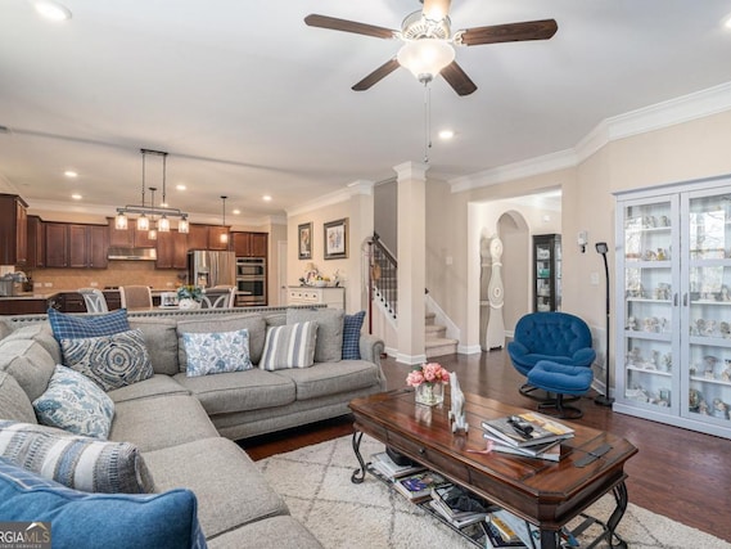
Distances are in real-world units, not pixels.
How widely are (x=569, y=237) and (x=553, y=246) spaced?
124 inches

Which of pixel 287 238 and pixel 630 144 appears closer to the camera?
pixel 630 144

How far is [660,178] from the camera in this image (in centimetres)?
348

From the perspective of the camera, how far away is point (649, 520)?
1.97 meters

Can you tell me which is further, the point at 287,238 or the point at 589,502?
the point at 287,238

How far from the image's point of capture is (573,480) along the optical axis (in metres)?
1.48

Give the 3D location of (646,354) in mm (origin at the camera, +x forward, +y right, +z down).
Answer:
(3527, 2583, 730)

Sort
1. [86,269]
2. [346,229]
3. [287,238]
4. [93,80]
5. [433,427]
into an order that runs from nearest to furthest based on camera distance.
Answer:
[433,427] → [93,80] → [346,229] → [86,269] → [287,238]

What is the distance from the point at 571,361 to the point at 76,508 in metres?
4.08

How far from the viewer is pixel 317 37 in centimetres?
250

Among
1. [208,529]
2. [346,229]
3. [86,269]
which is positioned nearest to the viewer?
[208,529]

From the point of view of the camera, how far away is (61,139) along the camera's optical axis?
14.4 ft

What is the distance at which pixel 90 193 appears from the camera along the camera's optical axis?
7.24m

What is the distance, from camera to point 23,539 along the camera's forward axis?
60 cm

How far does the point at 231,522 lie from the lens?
127 cm

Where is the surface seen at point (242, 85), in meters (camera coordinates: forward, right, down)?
(3.13, -0.96, -1.48)

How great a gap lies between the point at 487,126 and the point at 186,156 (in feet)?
11.8

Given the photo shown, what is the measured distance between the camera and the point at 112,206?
27.9ft

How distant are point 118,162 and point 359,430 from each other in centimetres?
491

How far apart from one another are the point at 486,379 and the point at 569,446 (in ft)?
9.88

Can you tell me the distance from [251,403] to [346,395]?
32.2 inches

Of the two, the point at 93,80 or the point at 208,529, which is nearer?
the point at 208,529

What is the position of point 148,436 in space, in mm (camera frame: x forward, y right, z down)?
(1925, -1031, 771)
